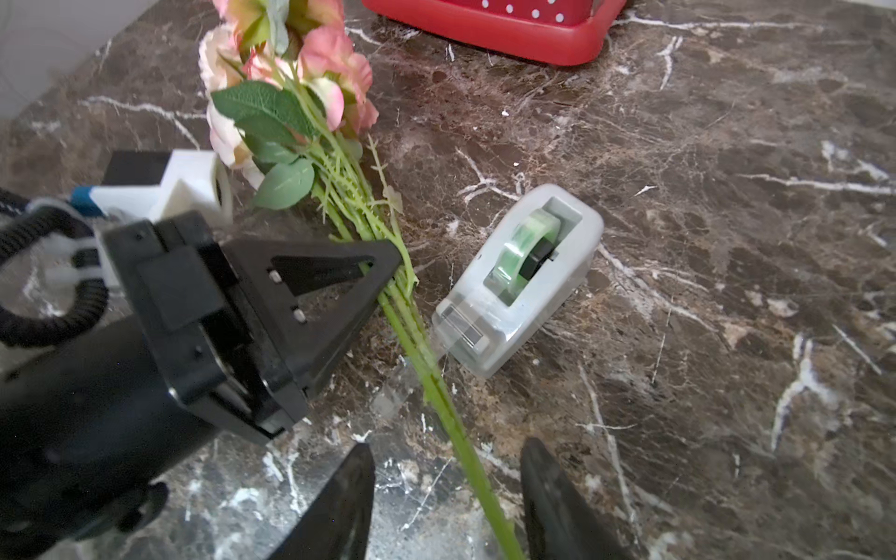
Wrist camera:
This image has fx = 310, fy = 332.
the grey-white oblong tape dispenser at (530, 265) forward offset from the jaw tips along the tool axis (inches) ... 4
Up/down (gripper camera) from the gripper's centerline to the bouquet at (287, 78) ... up
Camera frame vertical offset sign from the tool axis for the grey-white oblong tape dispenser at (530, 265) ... up
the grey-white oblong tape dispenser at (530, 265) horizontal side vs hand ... right
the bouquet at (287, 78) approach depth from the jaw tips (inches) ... 6
